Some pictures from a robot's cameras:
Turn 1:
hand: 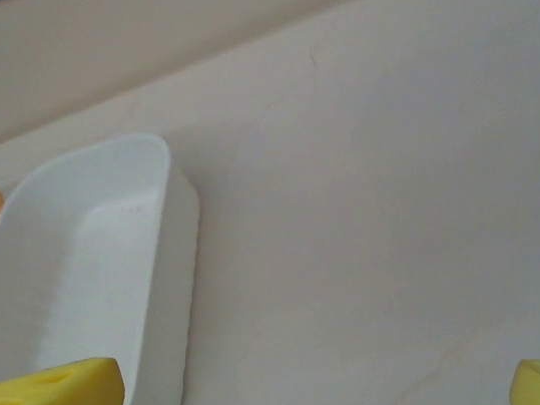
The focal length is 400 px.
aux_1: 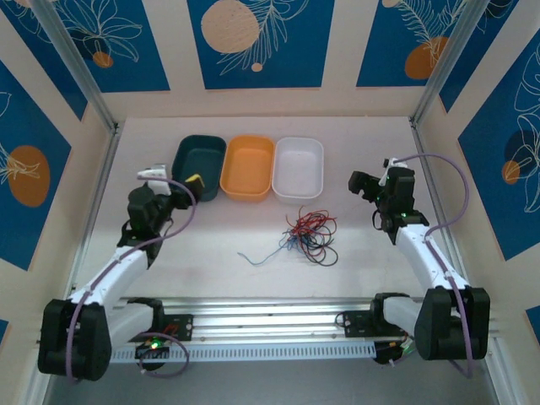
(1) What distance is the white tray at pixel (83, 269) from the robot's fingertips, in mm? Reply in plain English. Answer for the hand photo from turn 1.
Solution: From the fingertips, the distance to the white tray at pixel (83, 269) comes to 327 mm.
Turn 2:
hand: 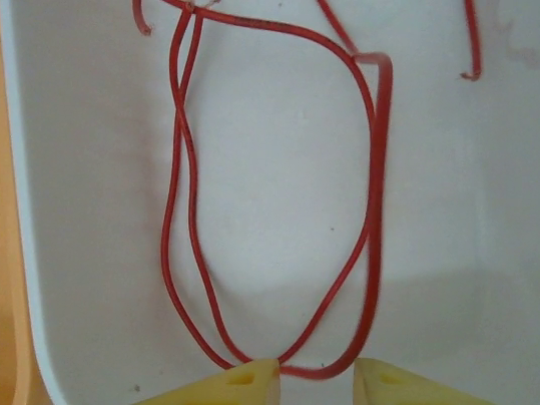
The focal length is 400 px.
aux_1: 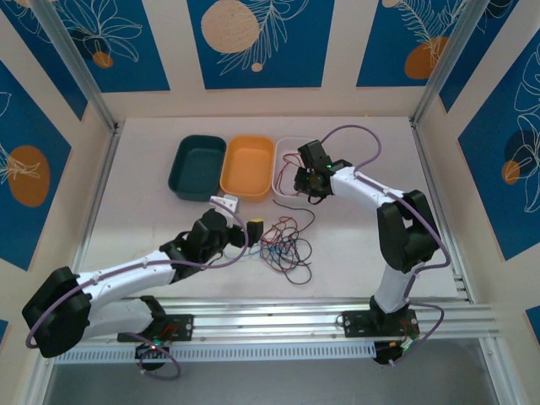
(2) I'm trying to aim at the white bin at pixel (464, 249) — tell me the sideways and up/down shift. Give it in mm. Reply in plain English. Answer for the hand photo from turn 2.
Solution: The alignment correction needed for the white bin at pixel (464, 249) in the gripper's own frame is 55 mm to the right and 3 mm up.
